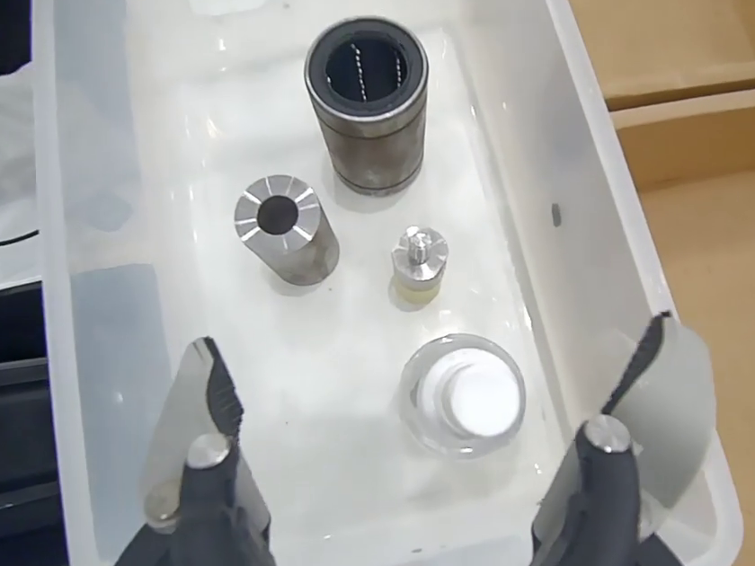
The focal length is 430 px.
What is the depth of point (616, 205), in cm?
13.9
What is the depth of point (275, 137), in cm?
24.6
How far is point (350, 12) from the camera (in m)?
0.236
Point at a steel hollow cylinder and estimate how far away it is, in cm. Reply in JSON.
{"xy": [364, 72], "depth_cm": 19.4}
